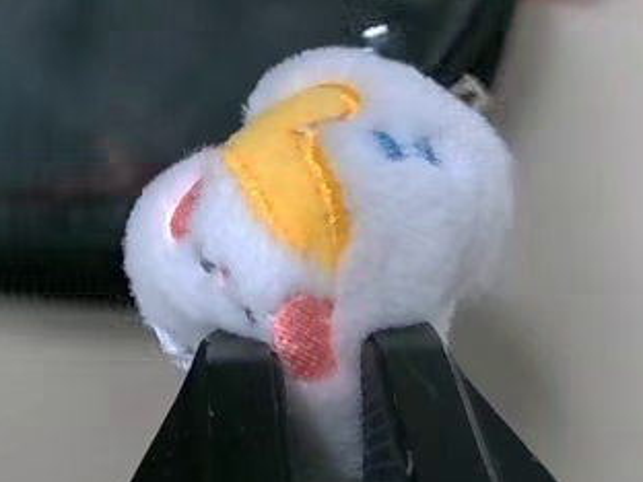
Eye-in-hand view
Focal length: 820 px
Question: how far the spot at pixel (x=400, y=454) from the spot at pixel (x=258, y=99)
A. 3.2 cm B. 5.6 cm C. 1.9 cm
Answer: B

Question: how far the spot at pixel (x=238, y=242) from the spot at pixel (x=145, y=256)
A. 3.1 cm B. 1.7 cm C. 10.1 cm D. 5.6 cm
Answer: B

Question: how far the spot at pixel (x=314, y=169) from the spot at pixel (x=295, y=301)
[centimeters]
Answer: 1.4 cm

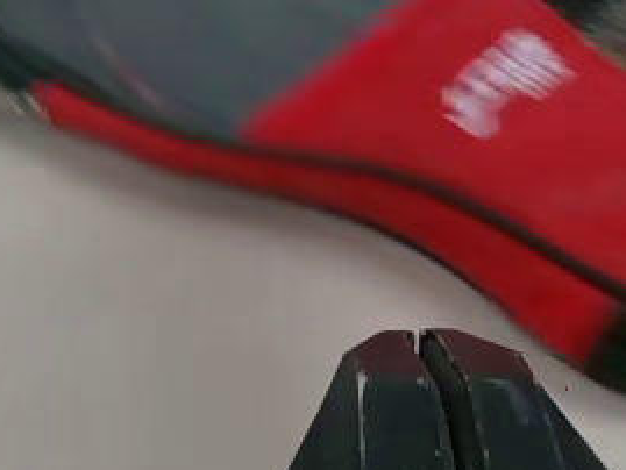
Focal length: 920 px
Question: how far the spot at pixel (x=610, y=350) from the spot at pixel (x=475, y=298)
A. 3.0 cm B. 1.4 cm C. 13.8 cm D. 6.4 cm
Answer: A

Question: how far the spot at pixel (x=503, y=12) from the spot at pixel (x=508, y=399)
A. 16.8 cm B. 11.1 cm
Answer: A

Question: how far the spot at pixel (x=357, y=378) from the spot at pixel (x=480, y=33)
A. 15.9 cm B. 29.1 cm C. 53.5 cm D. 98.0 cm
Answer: A

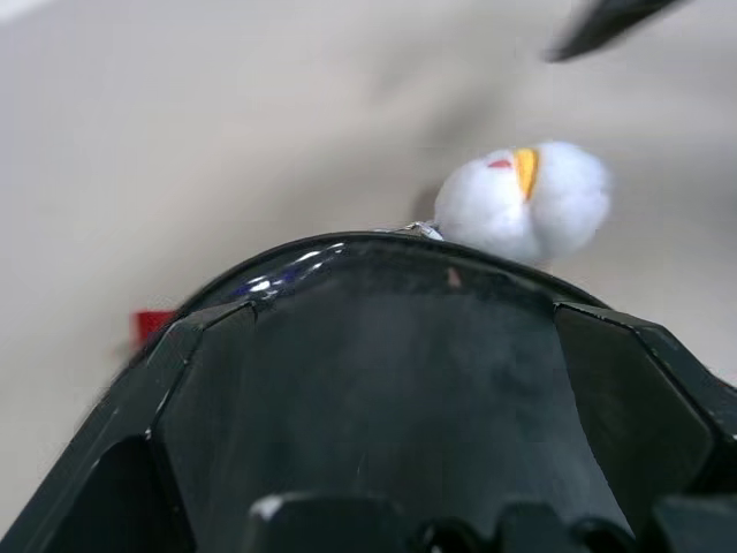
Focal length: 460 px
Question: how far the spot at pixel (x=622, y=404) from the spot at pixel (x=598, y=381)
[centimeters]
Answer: 0.9 cm

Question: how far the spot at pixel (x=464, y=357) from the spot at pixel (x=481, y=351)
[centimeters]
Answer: 0.8 cm

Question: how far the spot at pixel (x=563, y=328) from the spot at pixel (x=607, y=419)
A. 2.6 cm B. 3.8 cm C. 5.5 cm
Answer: A

